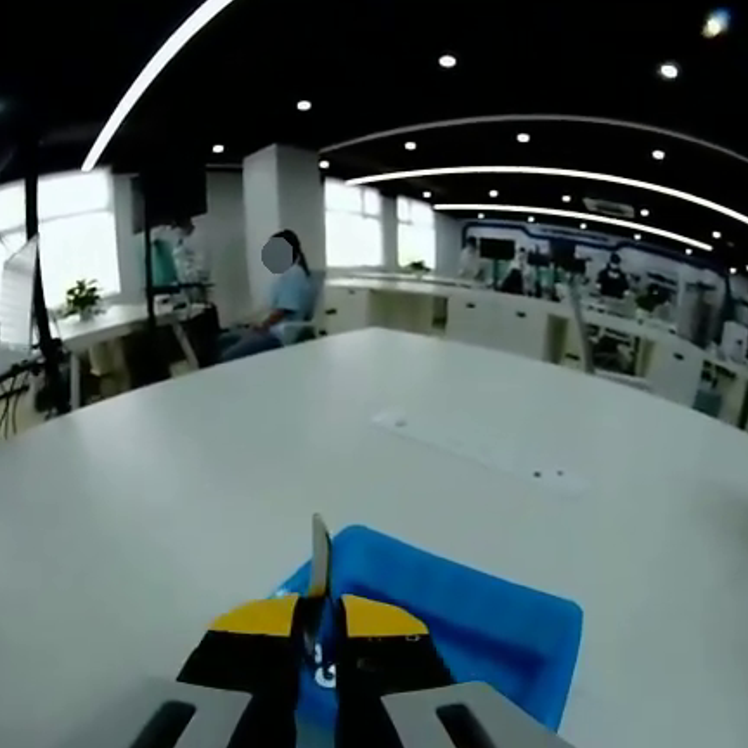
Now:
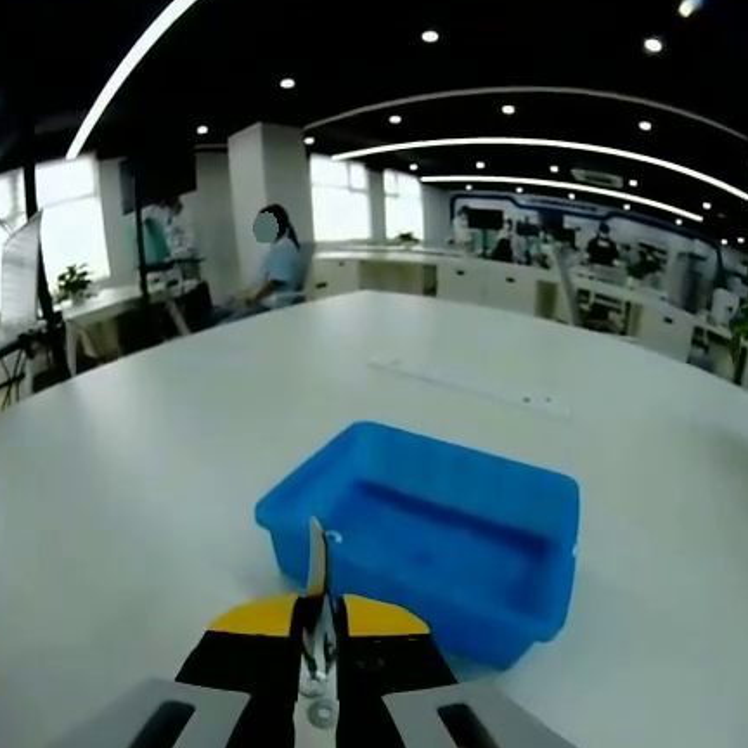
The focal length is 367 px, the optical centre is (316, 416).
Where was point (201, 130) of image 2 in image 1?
[217, 149]
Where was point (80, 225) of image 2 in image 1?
[92, 239]
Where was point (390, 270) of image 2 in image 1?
[400, 300]
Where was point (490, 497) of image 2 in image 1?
[487, 613]
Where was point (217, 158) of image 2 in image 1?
[232, 178]
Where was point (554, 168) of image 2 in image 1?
[567, 198]
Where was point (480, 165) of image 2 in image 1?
[493, 193]
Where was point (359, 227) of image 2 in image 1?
[371, 254]
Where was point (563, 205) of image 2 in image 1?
[574, 234]
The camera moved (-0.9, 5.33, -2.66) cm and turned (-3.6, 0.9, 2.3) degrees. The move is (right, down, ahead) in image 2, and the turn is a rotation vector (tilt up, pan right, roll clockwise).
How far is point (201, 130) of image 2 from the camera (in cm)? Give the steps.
In image 1: (217, 149)
Lens distortion: too large to triangulate
Estimated depth ≈ 308.3 cm
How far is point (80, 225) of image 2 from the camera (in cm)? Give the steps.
In image 1: (92, 239)
Lens distortion: too large to triangulate
Estimated depth ≈ 303.2 cm
